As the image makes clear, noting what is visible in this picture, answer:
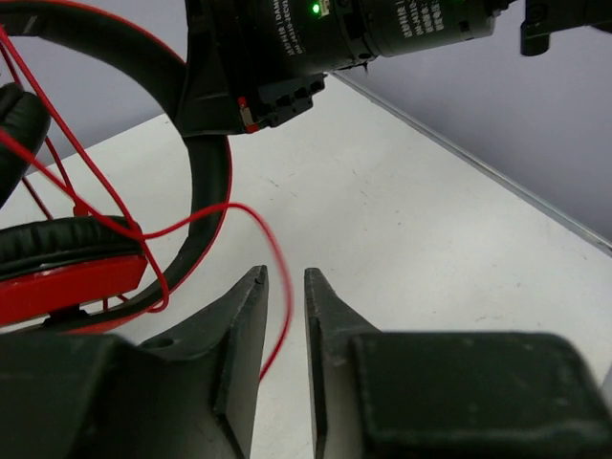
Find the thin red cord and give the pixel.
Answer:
(277,250)

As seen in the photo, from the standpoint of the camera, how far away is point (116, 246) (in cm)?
17.8

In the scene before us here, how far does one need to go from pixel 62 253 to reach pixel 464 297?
0.450 metres

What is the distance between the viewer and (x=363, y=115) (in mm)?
666

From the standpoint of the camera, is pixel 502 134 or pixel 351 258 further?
pixel 502 134

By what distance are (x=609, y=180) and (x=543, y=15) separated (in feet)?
1.798

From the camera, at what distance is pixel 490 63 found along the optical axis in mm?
575

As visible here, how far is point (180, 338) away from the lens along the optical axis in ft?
0.255

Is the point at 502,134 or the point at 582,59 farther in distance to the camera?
the point at 502,134

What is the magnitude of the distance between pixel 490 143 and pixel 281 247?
418 mm

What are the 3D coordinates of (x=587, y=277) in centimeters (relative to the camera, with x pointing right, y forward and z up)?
(40.0, 51.4, -6.2)

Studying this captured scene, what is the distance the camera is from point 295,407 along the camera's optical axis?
1.258 feet

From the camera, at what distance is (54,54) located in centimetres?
45.6

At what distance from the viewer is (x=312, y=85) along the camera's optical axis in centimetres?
23.5

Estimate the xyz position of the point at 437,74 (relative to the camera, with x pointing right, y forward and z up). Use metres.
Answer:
(0.239, 0.642, 0.274)

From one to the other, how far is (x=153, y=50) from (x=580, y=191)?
63.4 centimetres

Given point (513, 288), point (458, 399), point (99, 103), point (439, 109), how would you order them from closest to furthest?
1. point (458, 399)
2. point (513, 288)
3. point (99, 103)
4. point (439, 109)

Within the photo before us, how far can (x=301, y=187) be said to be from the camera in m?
0.554
